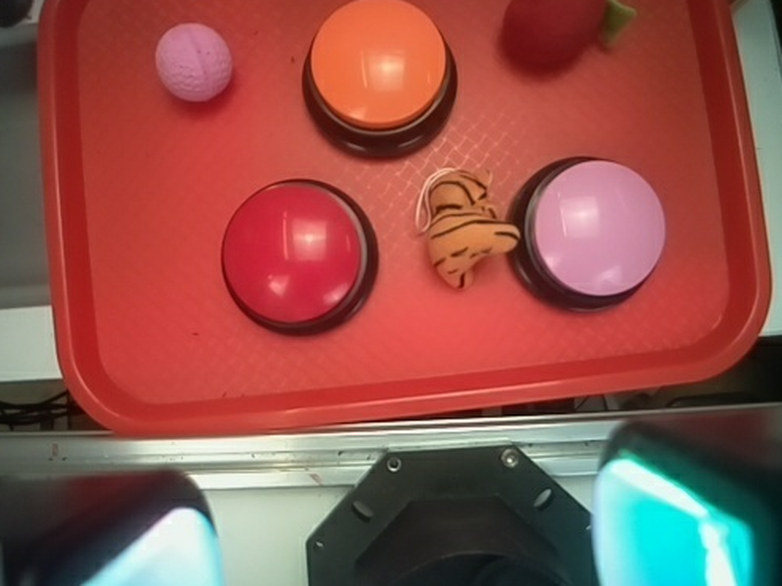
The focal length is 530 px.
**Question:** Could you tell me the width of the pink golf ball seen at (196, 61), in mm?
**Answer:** Roughly 41 millimetres.

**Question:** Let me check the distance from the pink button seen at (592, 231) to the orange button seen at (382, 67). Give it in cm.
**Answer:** Roughly 14.3 centimetres.

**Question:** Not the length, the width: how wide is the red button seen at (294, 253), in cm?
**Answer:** 8.5 centimetres, roughly.

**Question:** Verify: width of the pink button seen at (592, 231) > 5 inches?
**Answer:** no

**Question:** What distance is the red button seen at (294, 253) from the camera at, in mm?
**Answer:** I'd say 281 millimetres.

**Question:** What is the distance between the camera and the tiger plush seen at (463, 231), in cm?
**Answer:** Its depth is about 27.0 centimetres.

